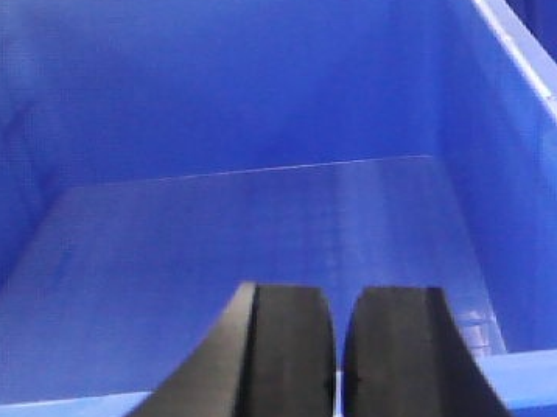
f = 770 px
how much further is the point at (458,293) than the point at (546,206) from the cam 0.149 m
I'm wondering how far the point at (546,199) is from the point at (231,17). 0.308 m
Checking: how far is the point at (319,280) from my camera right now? 0.464 m
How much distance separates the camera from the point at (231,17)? 0.527 m
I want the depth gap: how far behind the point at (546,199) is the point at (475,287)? 0.147 m
